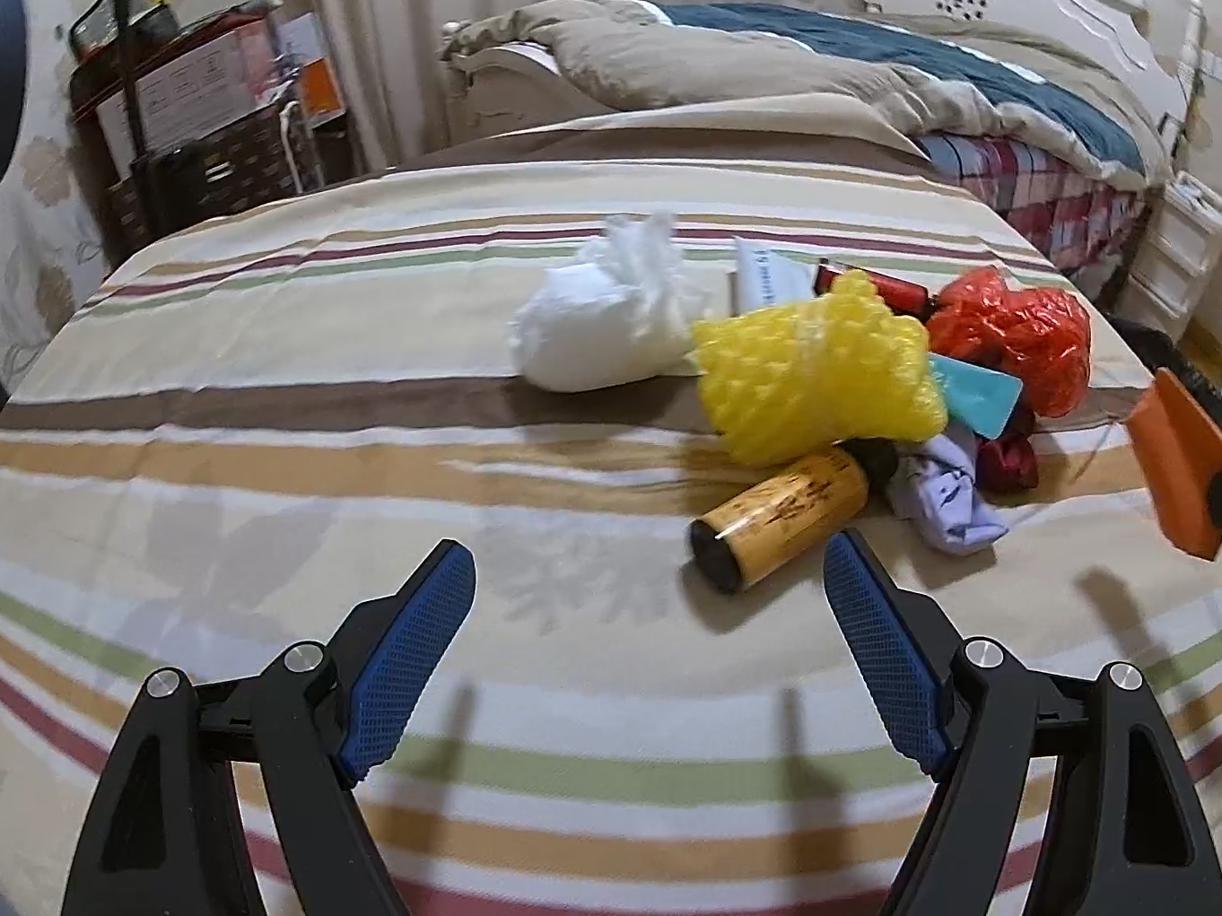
Operator: Is a right pan the correct fix for the yellow bubble wrap located at (811, 373) being off-centre?
A. yes B. no
Robot: A
Operator: If the tan cylinder located at (774, 521) is dragged toward the teal card located at (980, 395), which side of the tan cylinder located at (774, 521) leads, left or right?
A. right B. left
Robot: A
